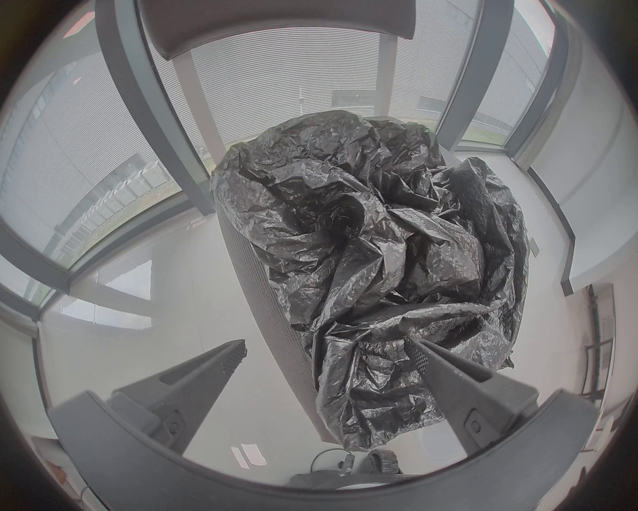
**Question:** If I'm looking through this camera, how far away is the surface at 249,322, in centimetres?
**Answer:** 52.4 centimeters

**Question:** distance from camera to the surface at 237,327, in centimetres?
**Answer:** 51.5 centimeters

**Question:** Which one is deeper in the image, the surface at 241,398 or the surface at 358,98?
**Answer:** The surface at 358,98

